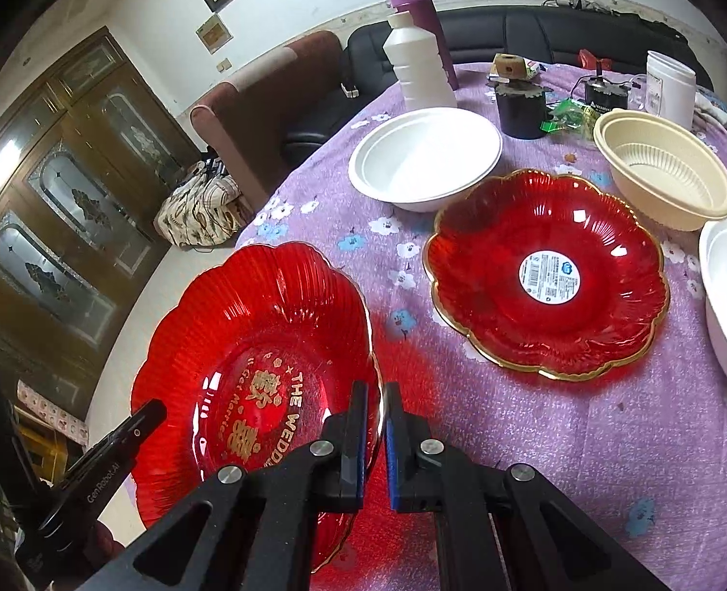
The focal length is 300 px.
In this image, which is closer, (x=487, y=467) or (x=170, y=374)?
(x=487, y=467)

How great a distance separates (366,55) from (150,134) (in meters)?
2.447

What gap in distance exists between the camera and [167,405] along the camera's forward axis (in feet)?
0.586

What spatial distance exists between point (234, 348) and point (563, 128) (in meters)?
0.375

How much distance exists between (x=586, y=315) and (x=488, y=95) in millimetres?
381

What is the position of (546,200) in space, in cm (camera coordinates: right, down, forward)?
(13.8, -7.4, 18.8)

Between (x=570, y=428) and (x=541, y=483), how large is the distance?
9.1cm

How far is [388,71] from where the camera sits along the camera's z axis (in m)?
1.179

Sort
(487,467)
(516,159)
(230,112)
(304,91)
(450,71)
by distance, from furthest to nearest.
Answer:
(304,91) > (230,112) > (450,71) > (516,159) > (487,467)

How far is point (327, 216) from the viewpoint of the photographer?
0.902 ft

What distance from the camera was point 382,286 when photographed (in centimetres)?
20.7

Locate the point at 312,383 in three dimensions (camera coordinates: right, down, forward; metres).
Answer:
(-0.030, 0.051, 0.167)

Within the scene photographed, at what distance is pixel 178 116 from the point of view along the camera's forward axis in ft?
7.547

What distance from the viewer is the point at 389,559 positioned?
0.343 ft

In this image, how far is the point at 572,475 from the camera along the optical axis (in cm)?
10.3

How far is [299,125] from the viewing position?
120.9 centimetres

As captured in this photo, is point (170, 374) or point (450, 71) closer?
point (170, 374)
